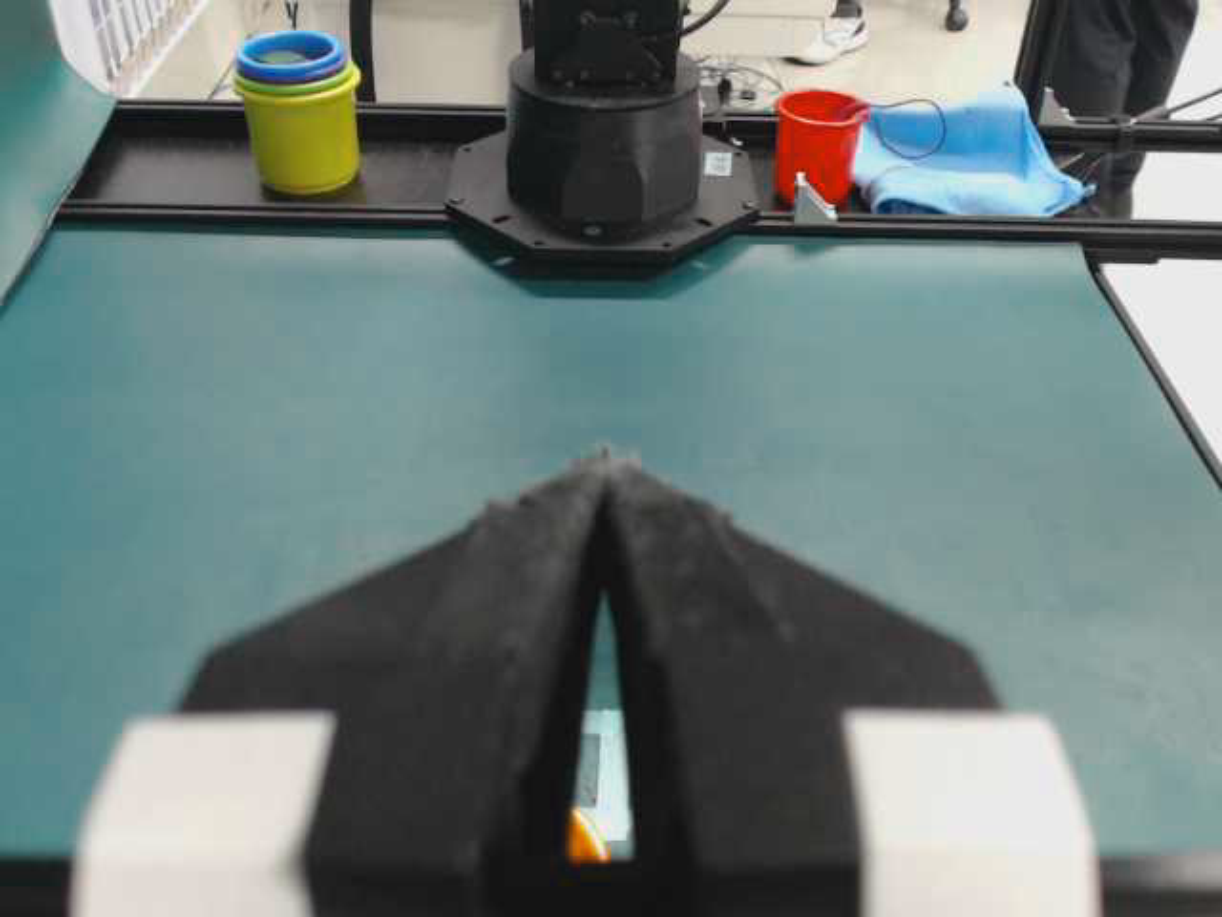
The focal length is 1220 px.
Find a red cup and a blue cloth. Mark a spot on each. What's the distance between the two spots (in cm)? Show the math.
Red cup: pixel (820, 140), depth: about 80.5 cm
Blue cloth: pixel (965, 161), depth: about 88.5 cm
Offset in the image plane: about 12.1 cm
Depth offset = 88.5 - 80.5 = 8.0 cm
Total distance = sqrt(offset in the image plane^2 + depth offset^2) = sqrt(12.1^2 + 8.0^2) = 14.5 cm
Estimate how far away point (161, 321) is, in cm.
72.8
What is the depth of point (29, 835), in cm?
41.7
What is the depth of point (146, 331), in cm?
71.9
